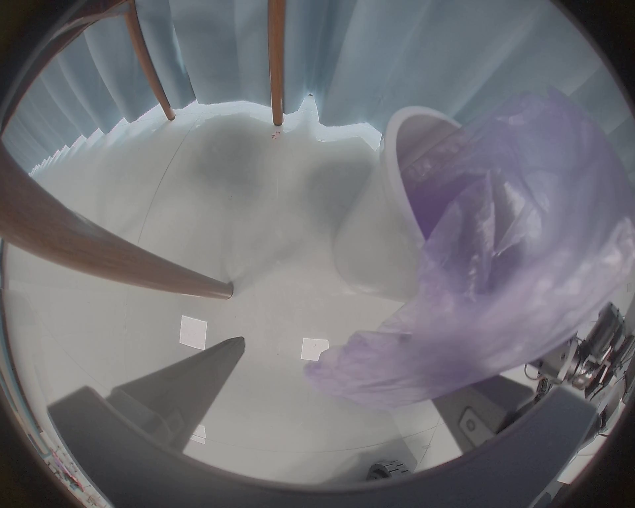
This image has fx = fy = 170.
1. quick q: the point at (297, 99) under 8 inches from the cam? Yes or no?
No
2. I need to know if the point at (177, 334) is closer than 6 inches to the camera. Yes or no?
No
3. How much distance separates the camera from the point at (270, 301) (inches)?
12 inches
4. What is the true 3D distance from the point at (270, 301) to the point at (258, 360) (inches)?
5 inches
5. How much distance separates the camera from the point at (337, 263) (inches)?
12 inches
